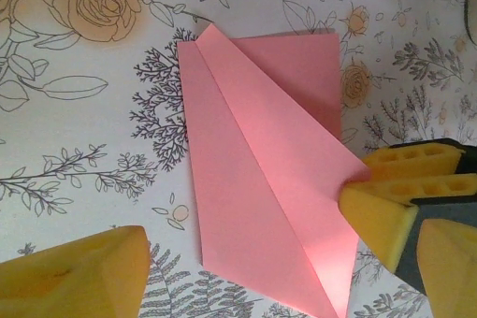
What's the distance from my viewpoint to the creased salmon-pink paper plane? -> 18.1 cm
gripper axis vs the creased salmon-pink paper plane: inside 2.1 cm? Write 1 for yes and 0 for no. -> 0
